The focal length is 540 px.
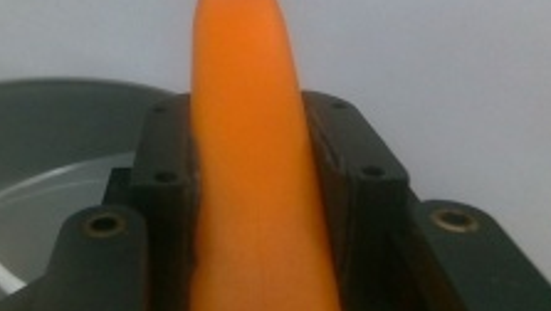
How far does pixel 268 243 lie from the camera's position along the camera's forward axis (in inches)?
3.23

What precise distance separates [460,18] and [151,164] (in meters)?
0.21

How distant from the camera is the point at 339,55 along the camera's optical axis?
232 mm

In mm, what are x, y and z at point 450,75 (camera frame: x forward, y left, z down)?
(225, -69, -33)

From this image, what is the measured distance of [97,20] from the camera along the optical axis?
243mm

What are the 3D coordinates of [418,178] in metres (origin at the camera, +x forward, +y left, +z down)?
(0.188, -0.046, 0.007)

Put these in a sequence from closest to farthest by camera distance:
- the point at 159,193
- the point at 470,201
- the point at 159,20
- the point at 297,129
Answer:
the point at 159,193
the point at 297,129
the point at 470,201
the point at 159,20

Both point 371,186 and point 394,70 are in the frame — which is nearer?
point 371,186

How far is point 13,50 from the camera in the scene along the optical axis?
226 mm

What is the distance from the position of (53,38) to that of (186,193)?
189mm

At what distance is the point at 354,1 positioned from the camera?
0.854 feet

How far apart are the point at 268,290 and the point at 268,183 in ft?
0.06

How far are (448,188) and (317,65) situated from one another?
0.07 meters

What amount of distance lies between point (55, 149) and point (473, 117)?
152 millimetres

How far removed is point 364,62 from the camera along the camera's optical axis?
9.01 inches

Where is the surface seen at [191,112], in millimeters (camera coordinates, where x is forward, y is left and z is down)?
(110, 18, -9)

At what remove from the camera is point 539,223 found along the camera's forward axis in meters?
0.18

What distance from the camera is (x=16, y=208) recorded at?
0.17 metres

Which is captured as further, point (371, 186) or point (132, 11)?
point (132, 11)

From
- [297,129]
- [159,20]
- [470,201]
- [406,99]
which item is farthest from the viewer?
[159,20]

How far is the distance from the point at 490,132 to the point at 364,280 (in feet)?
0.46

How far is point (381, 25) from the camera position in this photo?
0.25m

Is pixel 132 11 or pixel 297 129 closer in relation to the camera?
pixel 297 129
